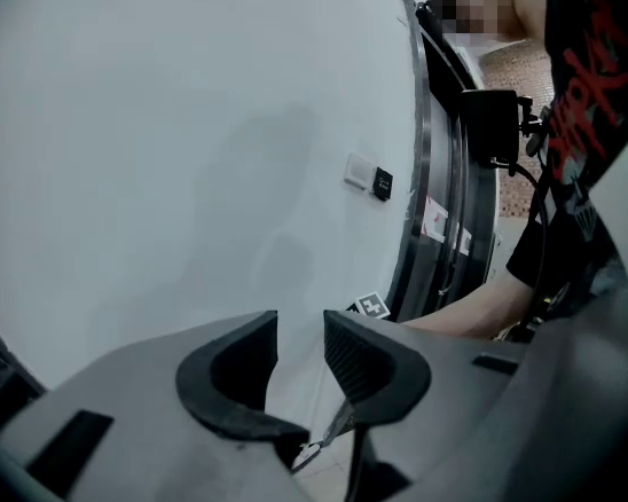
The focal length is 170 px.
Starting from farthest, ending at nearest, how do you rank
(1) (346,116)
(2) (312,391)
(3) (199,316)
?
(2) (312,391)
(1) (346,116)
(3) (199,316)

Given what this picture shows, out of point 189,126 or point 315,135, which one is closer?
point 189,126

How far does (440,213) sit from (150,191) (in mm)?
1499

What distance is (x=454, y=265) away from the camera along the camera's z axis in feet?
4.111

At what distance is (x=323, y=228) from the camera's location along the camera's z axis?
0.435 m

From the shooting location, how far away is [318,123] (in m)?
0.372

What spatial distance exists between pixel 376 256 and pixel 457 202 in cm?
117.5

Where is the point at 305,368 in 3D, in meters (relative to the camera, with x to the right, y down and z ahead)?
(-0.022, 0.366, 0.489)

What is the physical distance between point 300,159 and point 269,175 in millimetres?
88

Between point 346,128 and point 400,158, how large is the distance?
0.258 meters

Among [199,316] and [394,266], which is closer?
[199,316]

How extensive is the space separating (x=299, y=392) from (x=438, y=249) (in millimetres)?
1272

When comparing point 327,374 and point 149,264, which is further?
point 327,374

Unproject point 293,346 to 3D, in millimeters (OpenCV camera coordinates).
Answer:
(-52, 267, 452)

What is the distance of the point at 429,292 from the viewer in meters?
1.249

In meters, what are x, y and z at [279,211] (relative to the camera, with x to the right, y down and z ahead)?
(-0.077, -0.087, 0.368)

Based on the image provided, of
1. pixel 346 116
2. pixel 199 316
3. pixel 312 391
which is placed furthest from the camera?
pixel 312 391

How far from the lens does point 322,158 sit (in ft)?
1.306

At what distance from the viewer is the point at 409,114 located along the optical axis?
54.8cm

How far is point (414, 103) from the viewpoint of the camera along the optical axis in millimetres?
558

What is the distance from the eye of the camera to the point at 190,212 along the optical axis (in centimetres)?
27.6

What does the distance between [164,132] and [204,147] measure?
88 mm

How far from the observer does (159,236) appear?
25.3 cm
